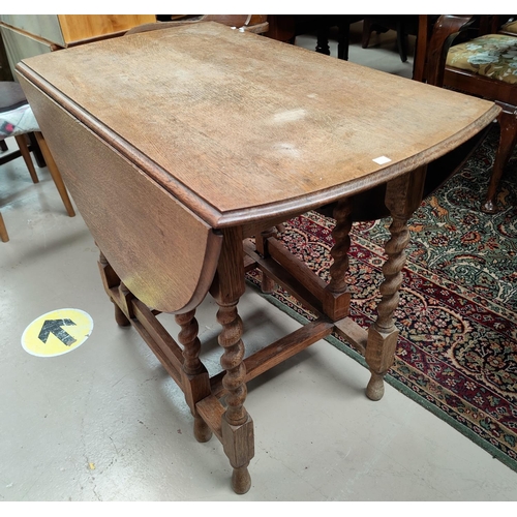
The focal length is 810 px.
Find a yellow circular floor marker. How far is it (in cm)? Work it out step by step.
Location: (57, 332)
Edges: (22, 344), (92, 320)
Size in pixels = √((92 - 22)² + (344 - 320)²) = 74 px
Physical size ≈ 20.6 cm
Distance from the camera = focal length · physical size / size in pixels = 810 · 20.6 / 74 = 225.5 cm
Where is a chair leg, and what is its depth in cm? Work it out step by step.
Location: (55, 174)
Edges: (37, 132), (72, 216)
Size in pixels = √((72 - 37)² + (216 - 132)²) = 91 px
Physical size ≈ 30.1 cm
Distance from the camera = focal length · physical size / size in pixels = 810 · 30.1 / 91 = 267.9 cm
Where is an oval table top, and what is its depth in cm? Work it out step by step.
Location: (253, 118)
Edges: (18, 68), (489, 122)
Size in pixels = √((489 - 18)² + (122 - 68)²) = 474 px
Physical size ≈ 95.3 cm
Distance from the camera = focal length · physical size / size in pixels = 810 · 95.3 / 474 = 162.9 cm
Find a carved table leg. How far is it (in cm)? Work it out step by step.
Location: (233, 359)
Edges: (229, 229), (241, 493)
Size in pixels = √((241 - 229)² + (493 - 229)²) = 264 px
Physical size ≈ 53.2 cm
Distance from the camera = focal length · physical size / size in pixels = 810 · 53.2 / 264 = 163.2 cm
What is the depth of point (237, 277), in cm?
153.8
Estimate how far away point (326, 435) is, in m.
1.914
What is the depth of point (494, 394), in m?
1.978
